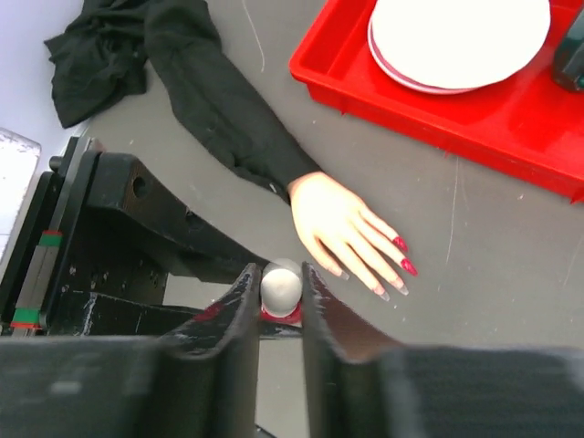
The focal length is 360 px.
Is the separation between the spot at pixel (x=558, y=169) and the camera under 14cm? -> No.
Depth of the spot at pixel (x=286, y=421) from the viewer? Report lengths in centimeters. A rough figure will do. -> 40cm.
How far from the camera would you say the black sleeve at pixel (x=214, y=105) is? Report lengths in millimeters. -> 492mm.
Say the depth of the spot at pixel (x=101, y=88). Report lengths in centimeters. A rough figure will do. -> 54cm.
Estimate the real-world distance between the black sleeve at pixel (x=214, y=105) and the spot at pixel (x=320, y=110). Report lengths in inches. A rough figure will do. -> 6in.
